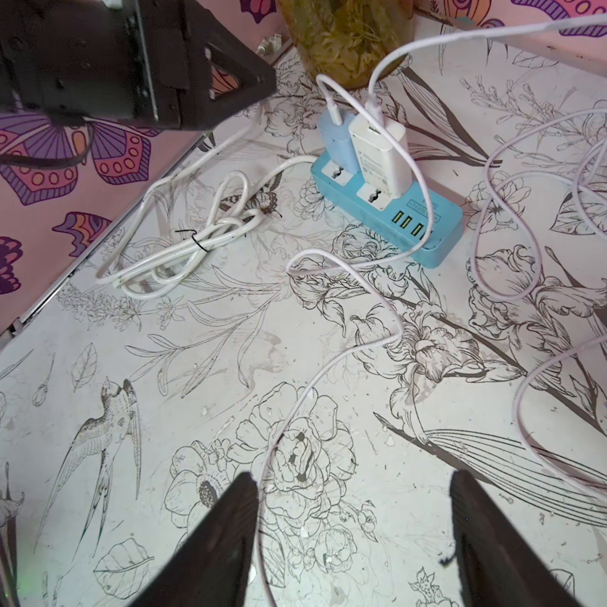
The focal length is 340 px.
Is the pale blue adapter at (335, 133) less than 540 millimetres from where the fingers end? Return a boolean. True
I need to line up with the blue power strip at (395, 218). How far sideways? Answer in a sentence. The lateral shift required before the jaws line up with the blue power strip at (395, 218) is 36 millimetres right.
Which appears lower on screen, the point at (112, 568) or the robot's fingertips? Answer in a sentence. In the photo, the point at (112, 568) appears lower than the robot's fingertips.
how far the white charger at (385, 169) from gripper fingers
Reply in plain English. Straight-line range from the fingertips to the white charger at (385, 169): 237 millimetres.
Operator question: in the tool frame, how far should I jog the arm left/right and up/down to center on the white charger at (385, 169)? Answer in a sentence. The alignment correction needed for the white charger at (385, 169) in the gripper's own frame is 25 millimetres right and 51 millimetres up.
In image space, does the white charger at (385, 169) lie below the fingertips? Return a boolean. False.
